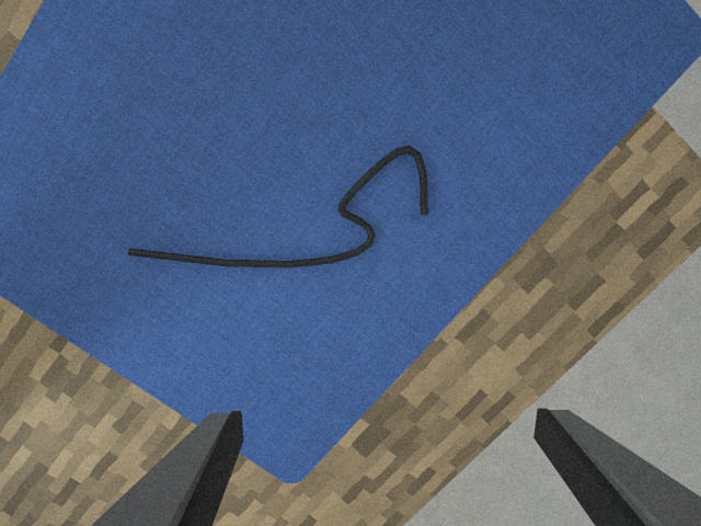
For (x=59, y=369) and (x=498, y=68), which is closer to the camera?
(x=498, y=68)

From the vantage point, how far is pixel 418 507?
36.1 centimetres

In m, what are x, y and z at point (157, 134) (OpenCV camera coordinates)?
(-0.141, -0.094, 0.280)

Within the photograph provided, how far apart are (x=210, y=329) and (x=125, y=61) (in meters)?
0.205

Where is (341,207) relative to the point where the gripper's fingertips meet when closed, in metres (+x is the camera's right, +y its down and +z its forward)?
(-0.016, -0.077, 0.204)

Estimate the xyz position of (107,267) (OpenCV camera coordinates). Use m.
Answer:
(-0.191, 0.004, 0.302)

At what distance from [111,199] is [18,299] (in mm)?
116

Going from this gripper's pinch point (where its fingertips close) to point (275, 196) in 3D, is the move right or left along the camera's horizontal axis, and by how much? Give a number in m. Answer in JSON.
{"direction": "left", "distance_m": 0.066}

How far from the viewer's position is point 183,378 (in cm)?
32.6

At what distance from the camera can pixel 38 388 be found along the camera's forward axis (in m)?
0.326

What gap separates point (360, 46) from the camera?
10.58 inches

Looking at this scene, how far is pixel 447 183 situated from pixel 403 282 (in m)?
0.084

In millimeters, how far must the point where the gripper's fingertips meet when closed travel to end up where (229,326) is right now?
255

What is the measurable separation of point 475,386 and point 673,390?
1.487 metres

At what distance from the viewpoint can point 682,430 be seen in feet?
4.560

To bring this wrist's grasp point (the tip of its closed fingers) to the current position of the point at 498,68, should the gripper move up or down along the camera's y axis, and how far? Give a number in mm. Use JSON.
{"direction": "up", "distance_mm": 174}

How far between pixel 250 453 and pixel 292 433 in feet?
0.143

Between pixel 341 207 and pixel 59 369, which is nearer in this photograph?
pixel 341 207

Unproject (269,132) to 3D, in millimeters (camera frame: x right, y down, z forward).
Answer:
(-59, -96, 281)

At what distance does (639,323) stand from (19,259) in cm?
159.2

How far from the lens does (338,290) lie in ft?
1.017

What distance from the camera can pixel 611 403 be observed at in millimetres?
1360

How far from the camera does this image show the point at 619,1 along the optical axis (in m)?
0.265

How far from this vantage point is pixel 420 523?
1465 millimetres

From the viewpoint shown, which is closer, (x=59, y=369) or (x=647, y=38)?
(x=647, y=38)
